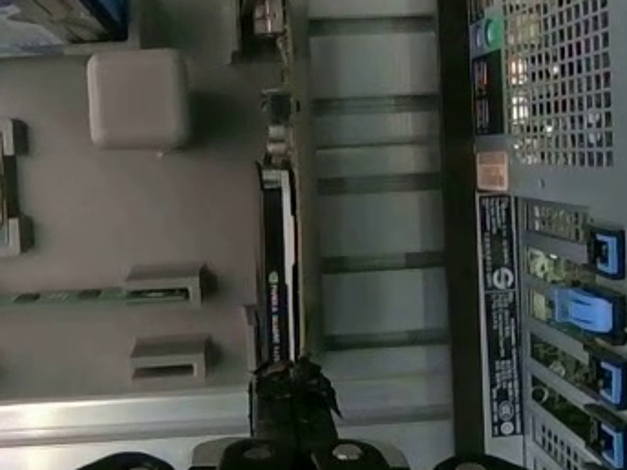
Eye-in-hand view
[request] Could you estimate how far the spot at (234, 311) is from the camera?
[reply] 0.360 metres.
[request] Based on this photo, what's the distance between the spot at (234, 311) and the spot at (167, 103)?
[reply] 0.169 metres.
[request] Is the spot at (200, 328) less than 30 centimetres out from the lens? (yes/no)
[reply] No.
